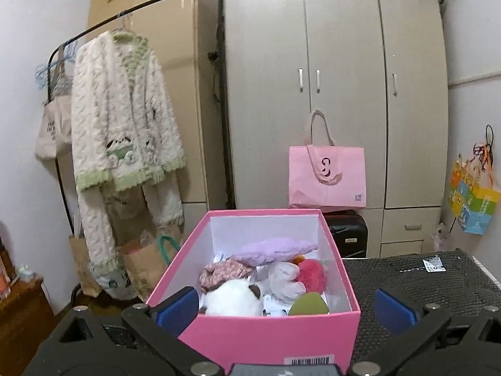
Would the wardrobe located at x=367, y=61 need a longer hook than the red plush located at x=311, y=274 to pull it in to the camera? Yes
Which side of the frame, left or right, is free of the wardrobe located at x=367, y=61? Left
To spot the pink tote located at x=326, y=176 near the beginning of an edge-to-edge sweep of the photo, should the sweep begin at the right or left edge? Right
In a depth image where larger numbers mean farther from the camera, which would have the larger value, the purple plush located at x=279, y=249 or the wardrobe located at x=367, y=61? The wardrobe
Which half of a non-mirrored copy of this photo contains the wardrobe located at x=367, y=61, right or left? Right
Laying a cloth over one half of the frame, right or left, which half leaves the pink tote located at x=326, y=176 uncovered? Left
